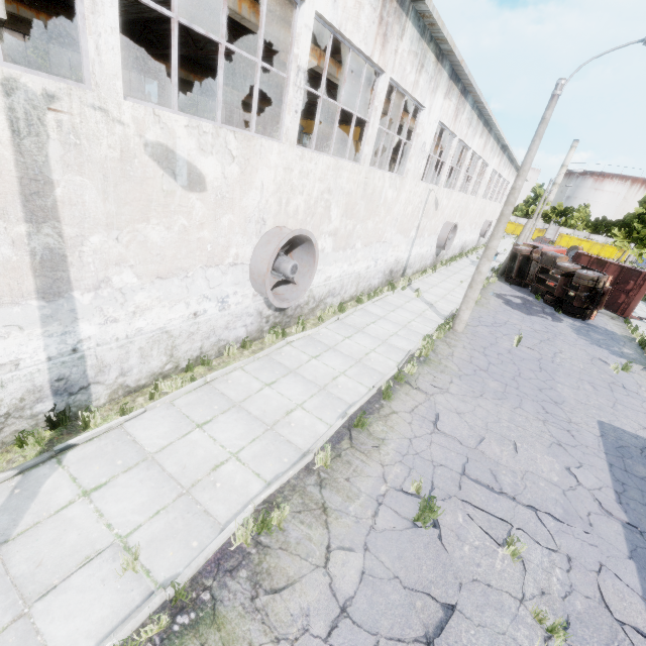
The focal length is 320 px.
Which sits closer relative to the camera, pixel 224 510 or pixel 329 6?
pixel 224 510

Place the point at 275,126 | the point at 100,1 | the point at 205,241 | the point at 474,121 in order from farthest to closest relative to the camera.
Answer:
the point at 275,126 > the point at 474,121 > the point at 205,241 > the point at 100,1

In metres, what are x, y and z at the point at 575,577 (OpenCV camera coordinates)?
(4.09, 4.12, 5.23)

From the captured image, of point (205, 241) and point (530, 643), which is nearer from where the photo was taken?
point (530, 643)

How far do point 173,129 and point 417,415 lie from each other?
7947 millimetres

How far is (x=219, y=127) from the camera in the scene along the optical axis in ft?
20.2

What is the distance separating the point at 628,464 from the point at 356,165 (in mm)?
11153

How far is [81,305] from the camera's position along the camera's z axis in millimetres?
5391

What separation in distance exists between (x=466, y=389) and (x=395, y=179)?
8.80 m

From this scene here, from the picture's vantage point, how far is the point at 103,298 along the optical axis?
18.5 ft

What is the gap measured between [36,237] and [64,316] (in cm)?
130

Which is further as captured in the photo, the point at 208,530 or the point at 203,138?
the point at 203,138

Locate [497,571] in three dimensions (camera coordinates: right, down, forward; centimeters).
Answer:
(273, 390, 507)

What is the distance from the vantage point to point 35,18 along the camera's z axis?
1380 centimetres

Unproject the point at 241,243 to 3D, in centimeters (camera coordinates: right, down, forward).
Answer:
(-196, -191, 779)

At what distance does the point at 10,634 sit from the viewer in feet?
11.4

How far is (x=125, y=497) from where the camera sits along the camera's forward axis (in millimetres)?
4969

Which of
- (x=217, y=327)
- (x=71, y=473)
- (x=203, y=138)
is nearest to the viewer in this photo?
(x=71, y=473)

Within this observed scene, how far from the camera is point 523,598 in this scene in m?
4.79

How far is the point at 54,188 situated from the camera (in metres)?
4.50

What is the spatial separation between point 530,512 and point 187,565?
607cm

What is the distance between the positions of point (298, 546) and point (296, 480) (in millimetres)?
1111

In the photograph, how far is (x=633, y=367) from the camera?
1398 cm
